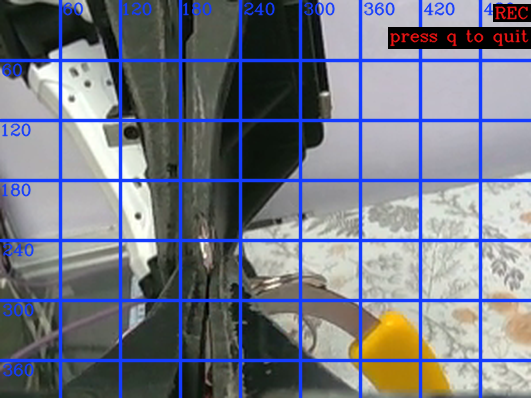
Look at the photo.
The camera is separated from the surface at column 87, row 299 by 80 centimetres.
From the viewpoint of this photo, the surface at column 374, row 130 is 87 centimetres away.
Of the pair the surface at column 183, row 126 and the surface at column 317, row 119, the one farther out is the surface at column 317, row 119.
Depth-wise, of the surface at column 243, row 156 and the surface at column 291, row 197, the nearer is the surface at column 243, row 156.
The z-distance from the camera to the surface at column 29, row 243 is 88 centimetres.
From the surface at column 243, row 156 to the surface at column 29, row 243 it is 74 centimetres.
